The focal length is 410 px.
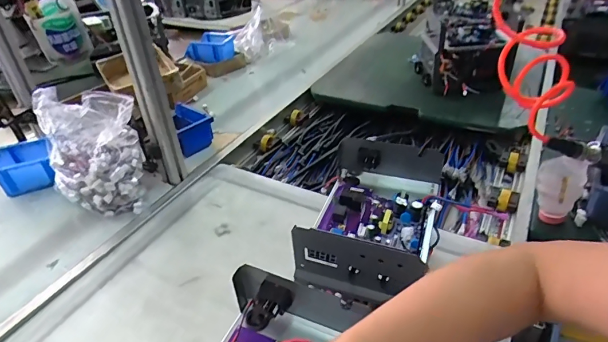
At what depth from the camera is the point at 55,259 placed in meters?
0.703

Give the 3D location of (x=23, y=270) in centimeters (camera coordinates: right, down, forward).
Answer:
(-46.9, 16.7, 68.5)

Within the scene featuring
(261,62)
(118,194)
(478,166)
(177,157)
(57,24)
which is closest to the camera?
(57,24)

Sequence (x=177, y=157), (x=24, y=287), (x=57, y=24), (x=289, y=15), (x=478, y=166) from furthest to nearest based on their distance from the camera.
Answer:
(x=289, y=15), (x=478, y=166), (x=177, y=157), (x=24, y=287), (x=57, y=24)

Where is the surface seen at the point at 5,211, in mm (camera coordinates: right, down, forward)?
(-589, 80, 807)

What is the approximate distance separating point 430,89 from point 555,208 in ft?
1.731

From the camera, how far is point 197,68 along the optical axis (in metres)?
1.252

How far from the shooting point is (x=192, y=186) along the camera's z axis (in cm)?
82.7

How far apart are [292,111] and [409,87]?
0.324 metres

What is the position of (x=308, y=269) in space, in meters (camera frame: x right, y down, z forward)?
(0.006, 0.118, 0.487)

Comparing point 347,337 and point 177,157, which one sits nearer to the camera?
point 347,337

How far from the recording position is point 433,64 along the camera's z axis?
111.9 centimetres

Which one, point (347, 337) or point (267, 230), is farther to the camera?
point (267, 230)

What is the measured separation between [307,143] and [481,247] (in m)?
0.520

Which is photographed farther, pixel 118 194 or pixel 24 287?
pixel 118 194

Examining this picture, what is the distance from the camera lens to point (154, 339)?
0.566 metres

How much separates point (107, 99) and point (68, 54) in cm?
19.0

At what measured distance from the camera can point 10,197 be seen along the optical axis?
0.838 m

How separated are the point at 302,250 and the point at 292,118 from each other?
2.248 feet

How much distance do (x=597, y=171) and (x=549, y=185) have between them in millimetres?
85

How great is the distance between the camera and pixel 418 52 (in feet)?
4.012

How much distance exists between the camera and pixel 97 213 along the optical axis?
756 millimetres

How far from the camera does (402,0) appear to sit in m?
2.326
